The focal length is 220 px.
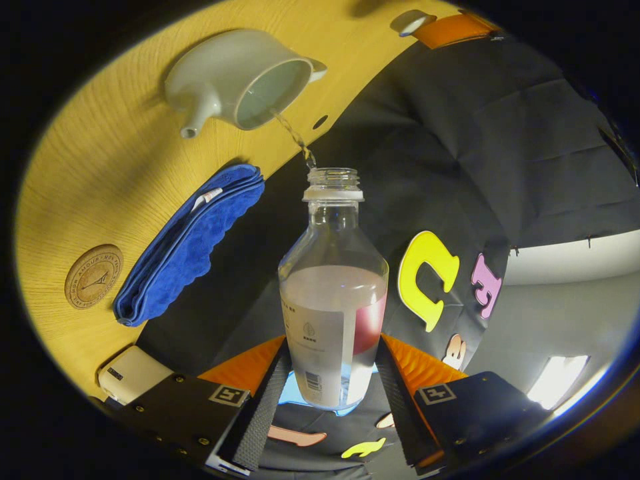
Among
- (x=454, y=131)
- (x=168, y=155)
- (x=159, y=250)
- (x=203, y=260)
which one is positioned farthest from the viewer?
(x=454, y=131)

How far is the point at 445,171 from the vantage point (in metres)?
0.607

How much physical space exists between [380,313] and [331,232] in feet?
0.167

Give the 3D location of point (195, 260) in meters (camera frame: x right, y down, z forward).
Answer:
(-0.201, 0.036, 0.300)

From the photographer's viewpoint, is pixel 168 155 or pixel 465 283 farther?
pixel 465 283

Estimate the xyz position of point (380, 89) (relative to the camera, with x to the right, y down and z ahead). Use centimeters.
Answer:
(19.3, -57.7, 52.2)

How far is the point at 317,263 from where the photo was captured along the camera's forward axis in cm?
9.2

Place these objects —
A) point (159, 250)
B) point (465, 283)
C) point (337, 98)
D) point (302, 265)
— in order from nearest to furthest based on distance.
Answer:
1. point (302, 265)
2. point (159, 250)
3. point (337, 98)
4. point (465, 283)

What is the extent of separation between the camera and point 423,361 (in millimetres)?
86

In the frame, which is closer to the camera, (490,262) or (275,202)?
(275,202)

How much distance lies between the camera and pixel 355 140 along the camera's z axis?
57.3cm

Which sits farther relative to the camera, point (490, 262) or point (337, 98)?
point (490, 262)

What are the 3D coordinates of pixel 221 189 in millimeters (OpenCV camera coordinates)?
(-141, -82, 271)

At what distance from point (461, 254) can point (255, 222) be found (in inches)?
28.10

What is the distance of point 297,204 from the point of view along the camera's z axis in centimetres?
54.1

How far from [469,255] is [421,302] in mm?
314

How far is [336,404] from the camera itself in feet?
0.341

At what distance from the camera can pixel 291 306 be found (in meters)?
0.091

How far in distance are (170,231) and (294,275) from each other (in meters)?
0.234

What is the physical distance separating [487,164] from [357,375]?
0.876m

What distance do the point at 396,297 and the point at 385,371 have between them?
55.2 cm

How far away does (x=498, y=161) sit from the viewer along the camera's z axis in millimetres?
551

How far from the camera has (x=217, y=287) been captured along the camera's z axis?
0.422 m
